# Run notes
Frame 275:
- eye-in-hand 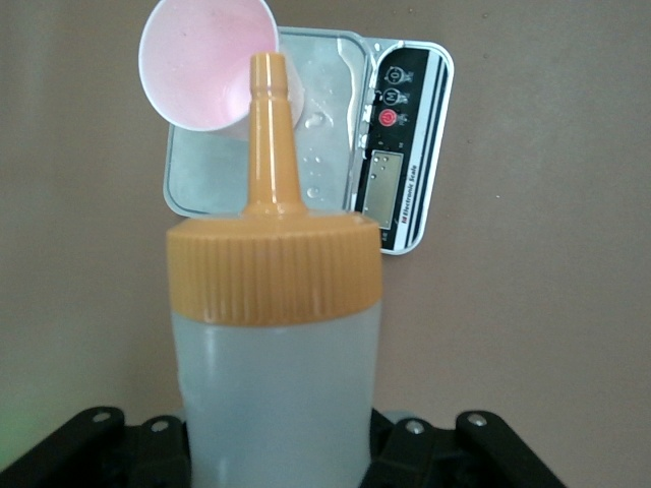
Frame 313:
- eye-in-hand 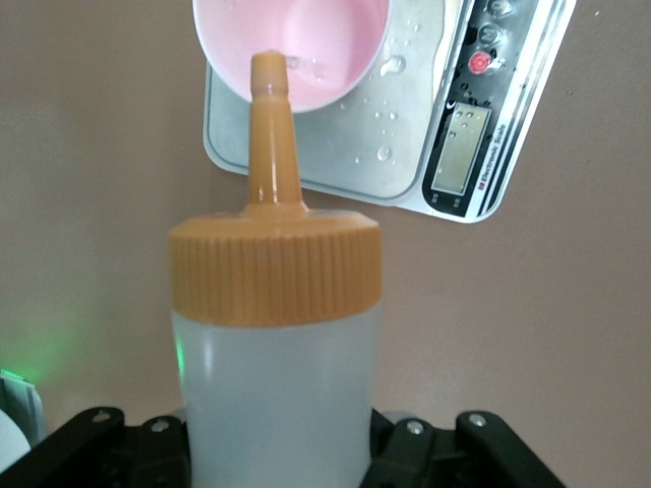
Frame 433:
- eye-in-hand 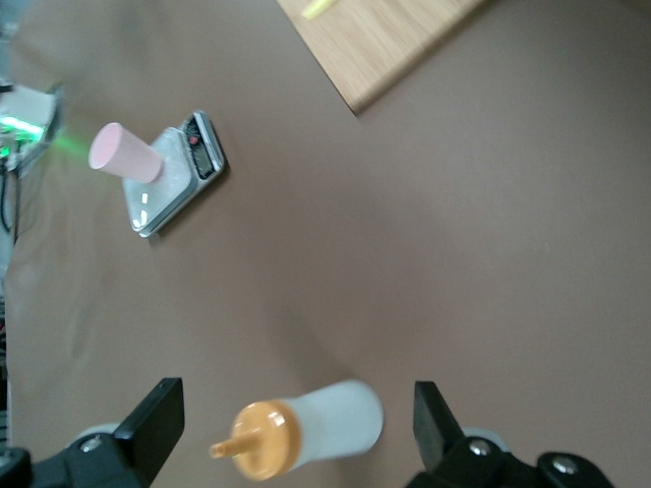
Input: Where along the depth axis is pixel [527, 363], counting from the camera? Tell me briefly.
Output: 0.348 metres from the camera.
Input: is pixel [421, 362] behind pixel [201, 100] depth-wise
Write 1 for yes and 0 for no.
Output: 0
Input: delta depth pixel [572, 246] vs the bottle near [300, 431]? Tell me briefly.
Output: Pixel [572, 246] is farther by 0.046 metres.
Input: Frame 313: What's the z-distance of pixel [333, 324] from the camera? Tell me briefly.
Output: It's about 0.080 metres away.
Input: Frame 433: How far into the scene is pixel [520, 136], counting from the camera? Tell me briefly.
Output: Roughly 0.401 metres.
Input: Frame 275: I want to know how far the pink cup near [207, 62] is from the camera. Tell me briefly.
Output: About 0.237 metres.
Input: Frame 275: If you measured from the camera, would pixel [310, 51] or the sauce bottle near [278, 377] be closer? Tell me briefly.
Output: Closer: the sauce bottle near [278, 377]
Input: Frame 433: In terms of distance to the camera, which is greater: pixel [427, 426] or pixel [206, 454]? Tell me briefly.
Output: Probably pixel [206, 454].
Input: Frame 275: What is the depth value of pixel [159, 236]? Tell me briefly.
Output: Estimated at 0.349 metres.
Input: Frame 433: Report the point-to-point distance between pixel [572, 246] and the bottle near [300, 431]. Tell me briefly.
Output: About 0.286 metres.
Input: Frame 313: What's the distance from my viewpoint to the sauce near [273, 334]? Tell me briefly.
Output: 0.075 metres.
